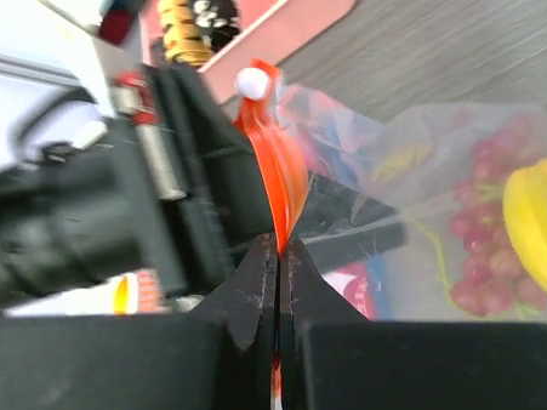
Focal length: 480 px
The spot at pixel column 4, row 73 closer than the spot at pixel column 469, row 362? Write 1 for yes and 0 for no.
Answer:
0
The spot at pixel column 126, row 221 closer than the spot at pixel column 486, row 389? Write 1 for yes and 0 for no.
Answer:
0
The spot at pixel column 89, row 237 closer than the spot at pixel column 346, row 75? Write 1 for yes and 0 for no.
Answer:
1
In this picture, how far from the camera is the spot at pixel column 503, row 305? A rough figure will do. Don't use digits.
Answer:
three hundred fifty-one millimetres
